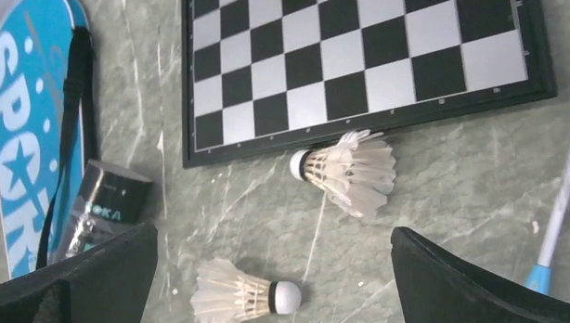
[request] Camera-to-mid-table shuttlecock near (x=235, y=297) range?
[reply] 32.5 cm.
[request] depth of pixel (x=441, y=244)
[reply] 29.1 cm.
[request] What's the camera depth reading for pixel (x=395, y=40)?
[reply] 31.3 cm.
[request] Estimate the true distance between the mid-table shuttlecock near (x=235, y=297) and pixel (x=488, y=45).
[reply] 26.7 cm.
